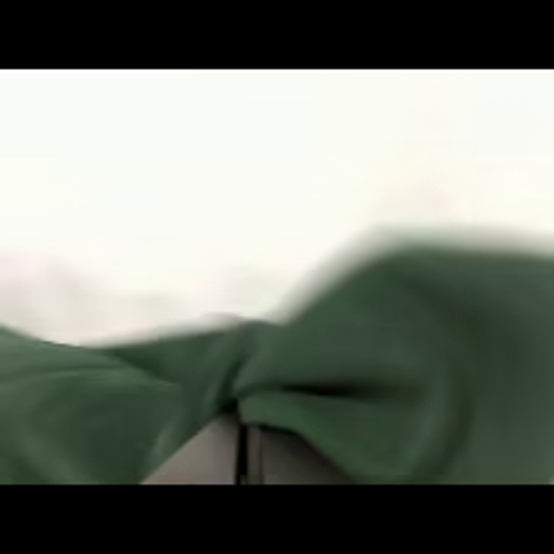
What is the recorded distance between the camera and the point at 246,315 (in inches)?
11.93

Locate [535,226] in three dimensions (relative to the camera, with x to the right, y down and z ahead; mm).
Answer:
(105, -29, 202)

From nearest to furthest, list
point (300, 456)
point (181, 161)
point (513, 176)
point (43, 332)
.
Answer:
point (300, 456) < point (513, 176) < point (181, 161) < point (43, 332)

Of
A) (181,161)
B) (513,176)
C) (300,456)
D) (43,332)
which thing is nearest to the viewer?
(300,456)

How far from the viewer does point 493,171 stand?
20.4cm

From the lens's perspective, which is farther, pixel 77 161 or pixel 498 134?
pixel 77 161

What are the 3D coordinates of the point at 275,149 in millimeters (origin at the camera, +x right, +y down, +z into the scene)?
(16, -72, 258)

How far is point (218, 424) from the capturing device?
0.171 metres

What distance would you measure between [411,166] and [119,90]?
6.60 inches

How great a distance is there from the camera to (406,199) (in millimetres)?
228

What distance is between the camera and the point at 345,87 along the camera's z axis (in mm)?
226

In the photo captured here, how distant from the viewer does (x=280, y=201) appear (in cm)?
26.6

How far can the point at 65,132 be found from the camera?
34.8 centimetres

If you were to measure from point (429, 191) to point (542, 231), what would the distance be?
0.043 metres

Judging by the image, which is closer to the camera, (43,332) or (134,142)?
(134,142)

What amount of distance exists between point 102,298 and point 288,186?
0.174m

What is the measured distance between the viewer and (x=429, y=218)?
22.5cm

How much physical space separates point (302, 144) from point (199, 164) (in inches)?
2.53

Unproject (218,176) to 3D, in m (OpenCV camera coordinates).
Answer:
(-0.011, -0.066, 0.285)

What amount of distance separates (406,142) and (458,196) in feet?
0.095

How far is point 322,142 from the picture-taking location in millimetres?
242

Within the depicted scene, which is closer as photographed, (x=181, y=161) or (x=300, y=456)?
(x=300, y=456)

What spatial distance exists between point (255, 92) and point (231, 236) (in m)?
0.072
